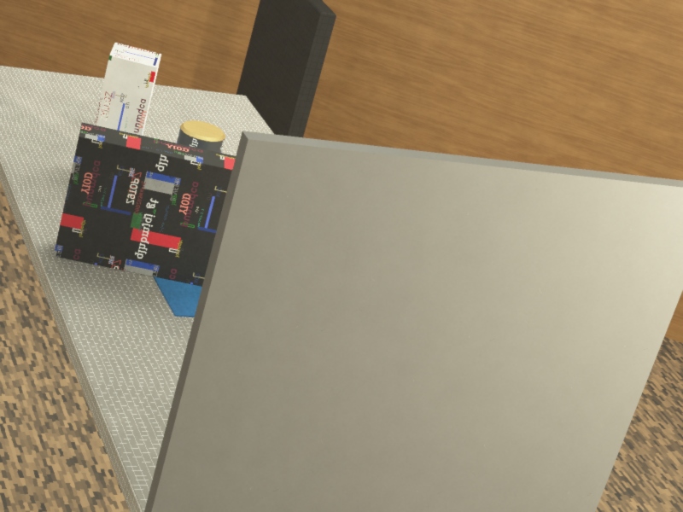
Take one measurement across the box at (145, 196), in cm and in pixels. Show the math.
Real size ≈ 19.7 cm
Opposite edges: (130, 271), (158, 139)
Size in the image = √((158 - 130)² + (271 - 139)²) = 135 px
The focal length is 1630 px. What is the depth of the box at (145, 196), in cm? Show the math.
Depth = focal length × real size / size in the image = 1630 × 19.7 / 135 = 237.9 cm
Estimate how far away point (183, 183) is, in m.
2.291
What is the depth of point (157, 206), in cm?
230.3
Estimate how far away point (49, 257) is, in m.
2.326
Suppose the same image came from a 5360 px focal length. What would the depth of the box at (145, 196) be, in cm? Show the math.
Depth = focal length × real size / size in the image = 5360 × 19.7 / 135 = 782.2 cm
